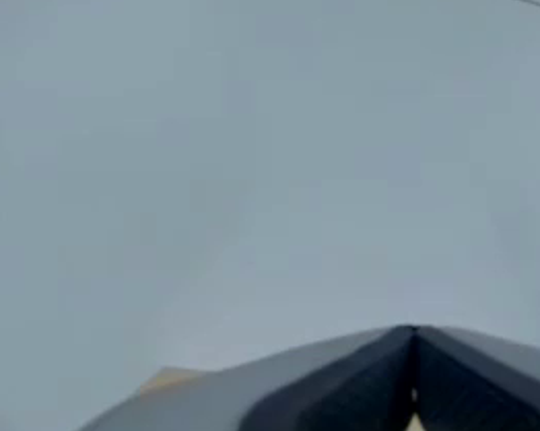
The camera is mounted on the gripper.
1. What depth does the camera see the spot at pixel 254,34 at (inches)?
36 in
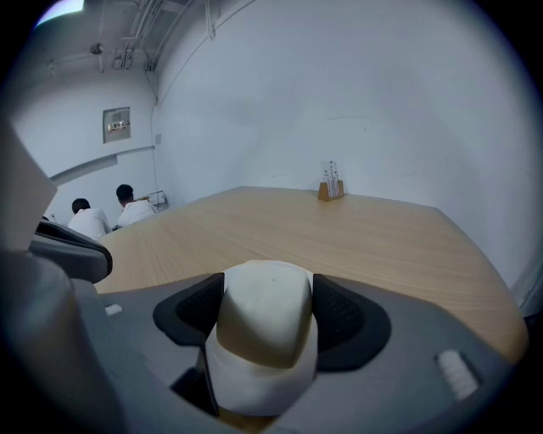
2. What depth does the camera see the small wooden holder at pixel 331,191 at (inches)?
16 in
